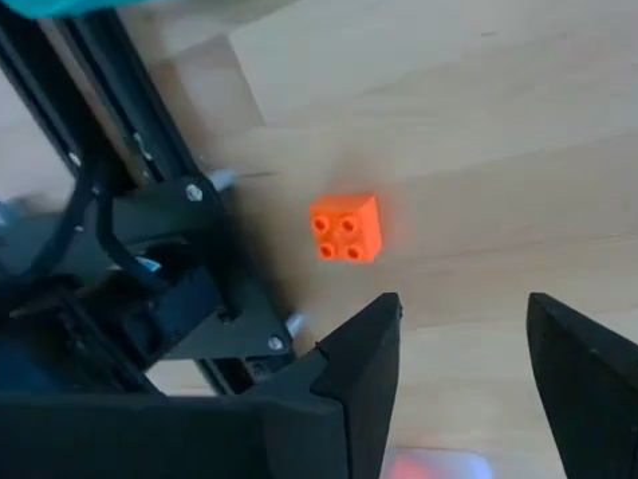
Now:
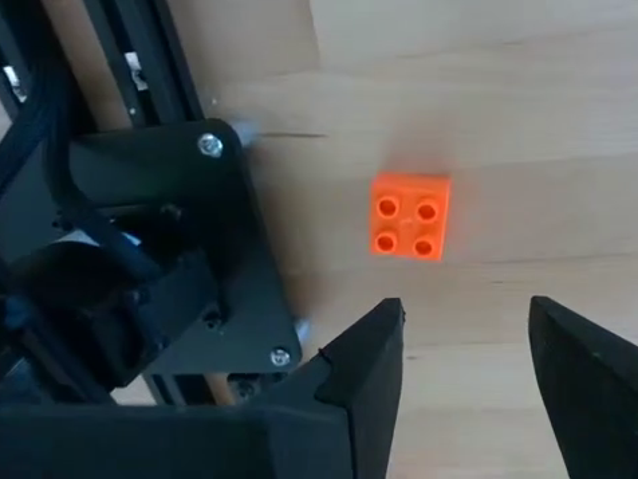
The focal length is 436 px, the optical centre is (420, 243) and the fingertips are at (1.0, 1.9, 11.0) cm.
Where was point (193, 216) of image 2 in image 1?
[195, 243]
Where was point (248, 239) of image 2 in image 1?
[233, 256]
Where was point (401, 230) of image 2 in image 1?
[334, 240]
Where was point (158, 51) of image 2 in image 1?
[155, 129]
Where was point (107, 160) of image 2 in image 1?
[137, 209]
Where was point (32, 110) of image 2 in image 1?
[85, 183]
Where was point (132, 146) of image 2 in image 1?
[147, 199]
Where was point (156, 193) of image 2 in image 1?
[168, 230]
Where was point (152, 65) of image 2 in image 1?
[150, 140]
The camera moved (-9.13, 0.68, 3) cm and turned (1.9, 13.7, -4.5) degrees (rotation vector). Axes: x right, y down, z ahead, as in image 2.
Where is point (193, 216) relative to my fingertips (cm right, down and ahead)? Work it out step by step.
Match in image 1: (195, 243)
Lens distortion: small
Corrected for the turn = (195, 243) rotated by (-1.9, -13.7, 4.5) degrees = (41, 233)
Disparity in x = 41 - 193 = -152 px
Pixels from centre = 41 - 420 = -379 px
Depth = (focal length · move right - pixels from centre · move ahead) / disparity = (436 · (-9.13) - (-379) · 3) / (-152) = (-3980.68 - (-1137)) / (-152) = -2843.68 / (-152) = 18.7 cm
Right of the camera = (x - centre x) · depth / focal length = (193 - 420) · 18.7 / 436 = -9.7 cm
Down from the camera = (y - centre y) · depth / focal length = (216 - 243) · 18.7 / 436 = -1.2 cm
Offset = (right, down, depth) - fingertips = (-9.7, -1.2, 18.7) - (1.0, 1.9, 11.0) = (-10.7, -3.1, 7.7) cm
Between the fingers? no
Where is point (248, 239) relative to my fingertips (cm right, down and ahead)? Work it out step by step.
Match in image 1: (233, 256)
Lens distortion: small
Corrected for the turn = (233, 256) rotated by (-1.9, -13.7, 4.5) degrees = (91, 252)
Disparity in x = 91 - 248 = -157 px
Pixels from centre = 91 - 420 = -329 px
Depth = (focal length · move right - pixels from centre · move ahead) / disparity = (436 · (-9.13) - (-329) · 3) / (-157) = (-3980.68 - (-987)) / (-157) = -2993.68 / (-157) = 19.1 cm
Right of the camera = (x - centre x) · depth / focal length = (248 - 420) · 19.1 / 436 = -7.5 cm
Down from the camera = (y - centre y) · depth / focal length = (239 - 243) · 19.1 / 436 = -0.2 cm
Offset = (right, down, depth) - fingertips = (-7.5, -0.2, 19.1) - (1.0, 1.9, 11.0) = (-8.5, -2.1, 8.1) cm
Between the fingers? no
